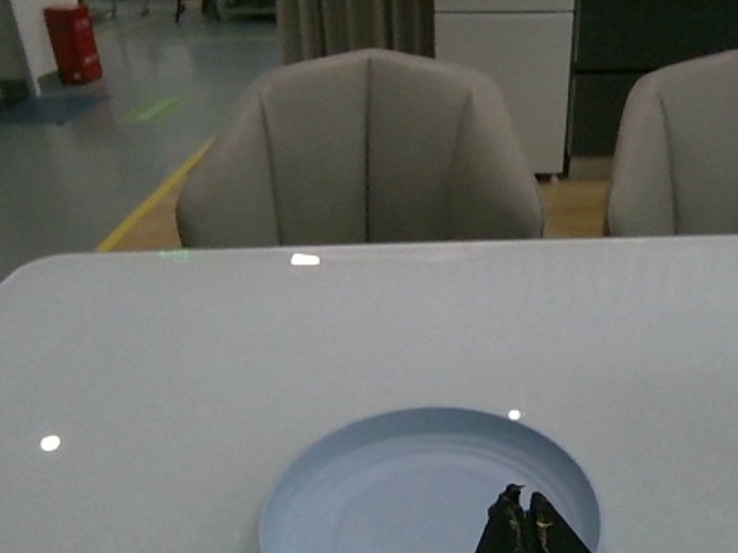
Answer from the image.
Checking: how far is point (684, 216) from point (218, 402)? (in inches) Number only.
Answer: 27.4
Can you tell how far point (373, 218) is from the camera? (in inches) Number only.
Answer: 41.1
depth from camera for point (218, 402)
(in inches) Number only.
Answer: 22.7
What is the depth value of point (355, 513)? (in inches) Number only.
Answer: 17.4
